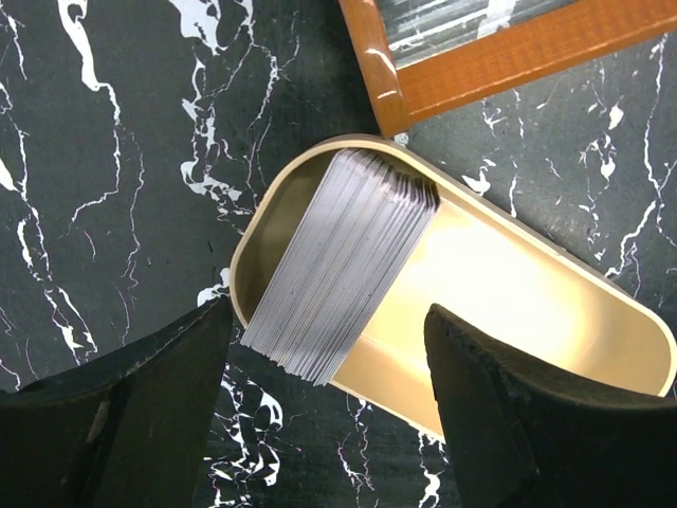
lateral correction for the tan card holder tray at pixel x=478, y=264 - right
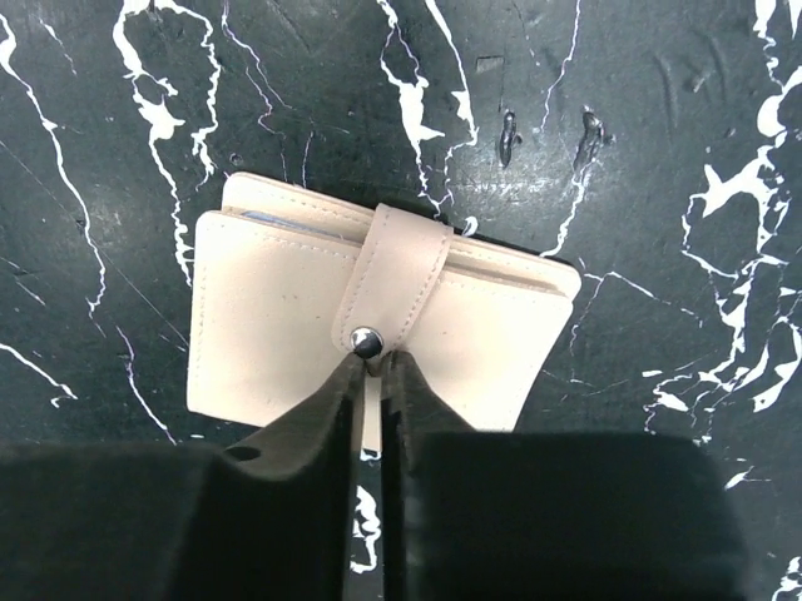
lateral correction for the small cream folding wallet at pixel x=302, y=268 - left
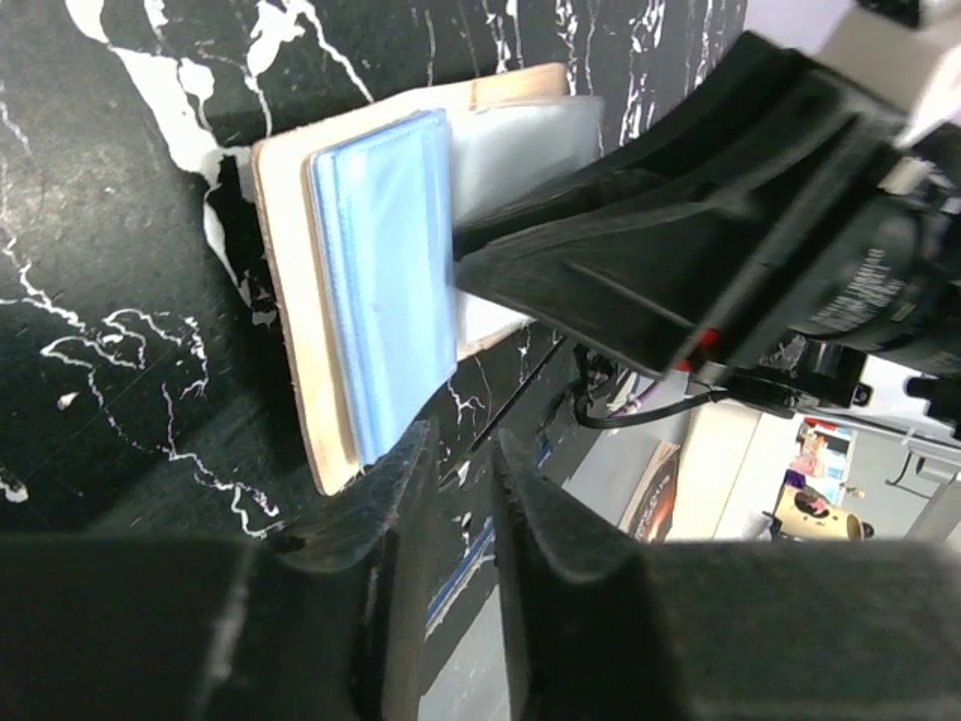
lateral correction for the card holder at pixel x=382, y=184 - left
